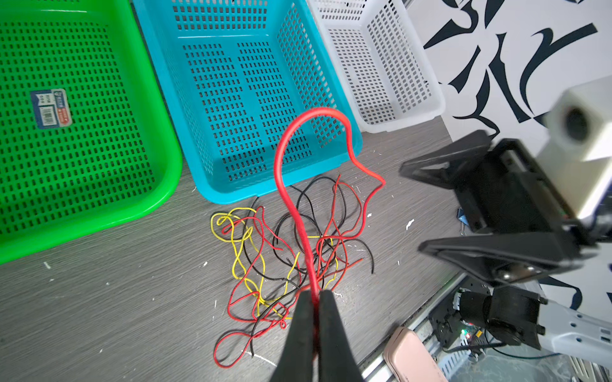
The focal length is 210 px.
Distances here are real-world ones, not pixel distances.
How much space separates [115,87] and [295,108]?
0.957 ft

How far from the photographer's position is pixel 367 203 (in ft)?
1.54

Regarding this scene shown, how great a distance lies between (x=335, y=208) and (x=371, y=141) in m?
0.19

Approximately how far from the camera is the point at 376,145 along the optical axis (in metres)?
0.52

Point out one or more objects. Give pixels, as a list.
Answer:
- red cable (321, 110)

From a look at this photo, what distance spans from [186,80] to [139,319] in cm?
34.6

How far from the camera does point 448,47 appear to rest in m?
0.64

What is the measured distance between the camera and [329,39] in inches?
15.32

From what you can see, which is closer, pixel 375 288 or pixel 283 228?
pixel 283 228

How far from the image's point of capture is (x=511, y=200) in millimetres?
175

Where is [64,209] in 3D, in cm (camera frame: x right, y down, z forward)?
(-31.7, 3.1, 27.3)

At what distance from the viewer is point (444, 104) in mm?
484

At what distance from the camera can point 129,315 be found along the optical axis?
278 mm

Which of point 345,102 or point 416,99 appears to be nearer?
point 345,102

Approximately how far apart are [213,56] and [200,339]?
443 millimetres

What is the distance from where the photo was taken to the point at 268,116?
416mm

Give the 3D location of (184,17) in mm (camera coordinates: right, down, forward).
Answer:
(-219, -268, 366)
